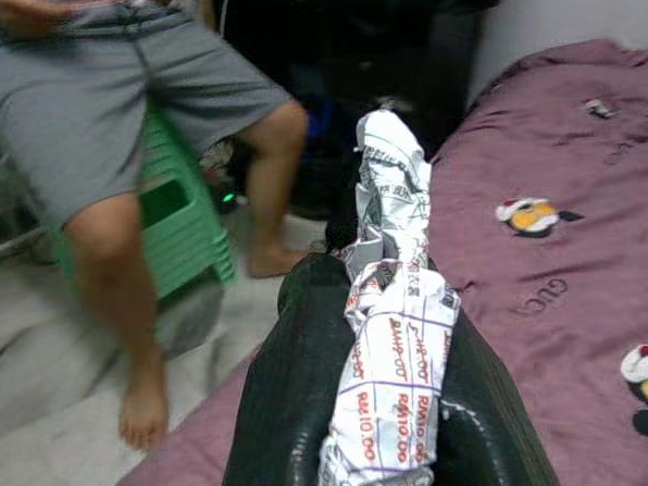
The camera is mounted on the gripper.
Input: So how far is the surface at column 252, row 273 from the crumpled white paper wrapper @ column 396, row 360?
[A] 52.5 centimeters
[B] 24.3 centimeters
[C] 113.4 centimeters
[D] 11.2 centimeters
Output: C
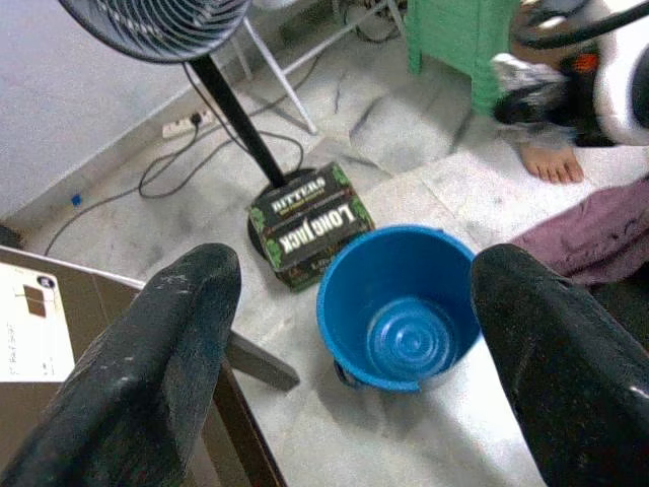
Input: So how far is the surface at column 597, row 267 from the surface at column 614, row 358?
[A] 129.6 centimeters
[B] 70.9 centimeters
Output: B
